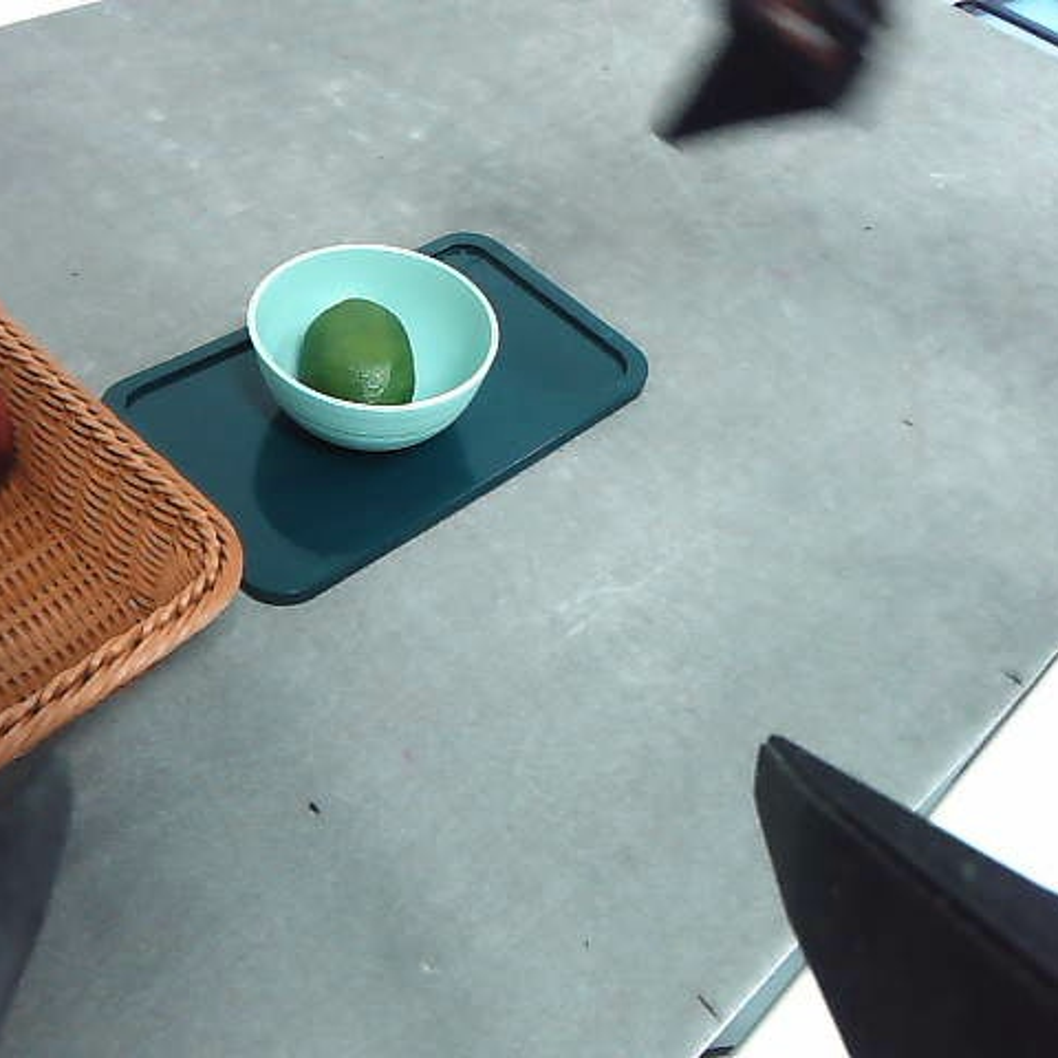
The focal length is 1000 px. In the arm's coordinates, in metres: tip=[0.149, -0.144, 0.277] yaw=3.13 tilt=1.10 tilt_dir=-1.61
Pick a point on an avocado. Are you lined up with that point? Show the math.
Avocado: at (360, 353)
Going straight down, the gripper lands: below the picture
Gap right in the picture ≈ -0.017 m
Gap up in the picture ≈ 0.328 m
Picture right, in the arm's axes = (cos(yaw), sin(yaw)) = (cos(3.13), sin(3.13)) = (-1.000, 0.012)
Picture up, in the arm's axes = (-sin(yaw), cos(yaw)) = (-0.012, -1.000)
Move = gap right × picture right + gap up × picture up = -0.017 × (-1.000, 0.012) + 0.328 × (-0.012, -1.000) = (0.013, -0.328) m
New position = tip + move = (0.149, -0.144) + (0.013, -0.328) = (0.162, -0.472) m
Length of the move = √(0.013² + (-0.328)²) = 0.328 m
Lined up (within 0.02 m)? 0.328 ≥ 0.02, so no
